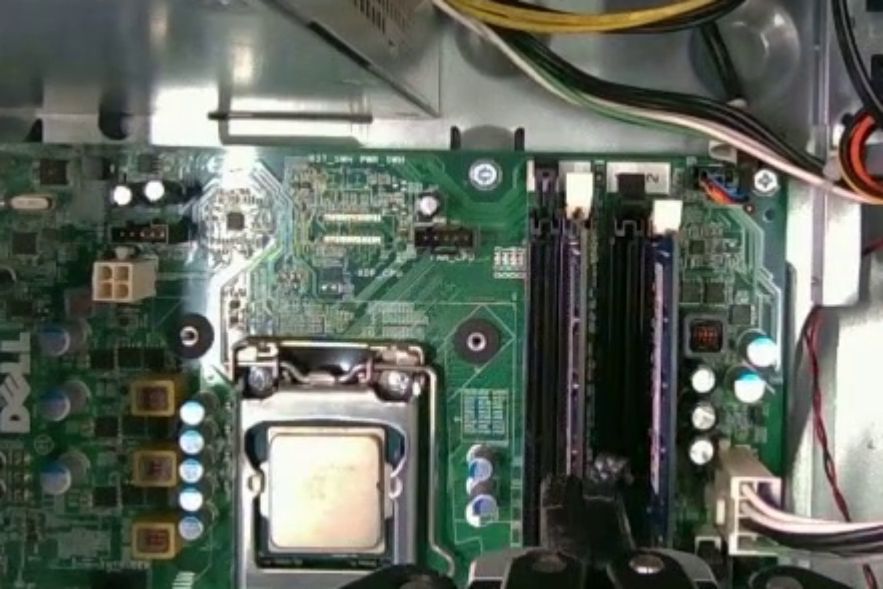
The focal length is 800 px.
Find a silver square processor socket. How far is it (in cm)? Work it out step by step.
Location: (323, 507)
Endpoints: (323, 427), (323, 553)
Span in pixels = 553 − 427 = 126 px
True span ≈ 3.3 cm
Distance = focal length × true span ÷ span in pixels = 800 × 3.3 ÷ 126 = 21.0 cm
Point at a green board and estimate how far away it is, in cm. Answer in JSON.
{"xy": [301, 249], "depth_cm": 20.7}
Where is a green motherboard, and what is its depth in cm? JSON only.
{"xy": [105, 309], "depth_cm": 20.6}
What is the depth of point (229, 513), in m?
0.206
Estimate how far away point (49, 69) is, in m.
0.132
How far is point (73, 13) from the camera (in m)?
0.085
